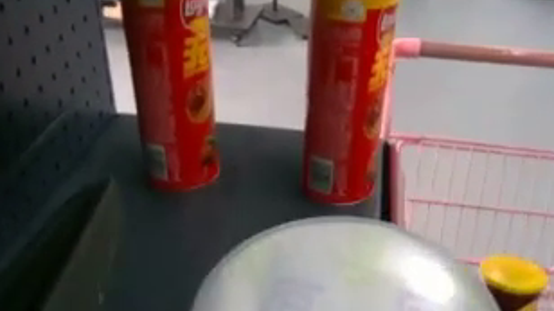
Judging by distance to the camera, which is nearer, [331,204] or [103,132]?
[331,204]

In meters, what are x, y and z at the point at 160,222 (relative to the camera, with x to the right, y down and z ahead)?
(-0.091, 0.054, 0.466)

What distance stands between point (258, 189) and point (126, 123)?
18.6cm

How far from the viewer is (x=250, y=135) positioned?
0.58 meters

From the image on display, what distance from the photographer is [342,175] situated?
1.562 ft

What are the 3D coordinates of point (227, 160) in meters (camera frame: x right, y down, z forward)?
(-0.044, 0.007, 0.542)

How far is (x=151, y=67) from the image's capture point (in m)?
0.45

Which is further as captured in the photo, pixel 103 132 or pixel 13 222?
pixel 103 132

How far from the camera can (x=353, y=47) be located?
0.43 metres

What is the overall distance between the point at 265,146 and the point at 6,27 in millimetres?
232

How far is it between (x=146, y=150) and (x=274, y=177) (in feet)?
0.36

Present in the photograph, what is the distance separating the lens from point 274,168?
533 mm

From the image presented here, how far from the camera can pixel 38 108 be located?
0.50 meters

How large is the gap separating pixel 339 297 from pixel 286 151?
0.43 meters

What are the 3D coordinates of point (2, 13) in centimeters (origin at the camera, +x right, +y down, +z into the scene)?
(-19.7, -10.0, 44.9)

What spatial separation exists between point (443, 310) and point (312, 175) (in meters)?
0.36

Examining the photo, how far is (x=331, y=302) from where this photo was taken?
0.409ft

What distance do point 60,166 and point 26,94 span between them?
74 mm

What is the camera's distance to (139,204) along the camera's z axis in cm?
48.8

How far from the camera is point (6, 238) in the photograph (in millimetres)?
444
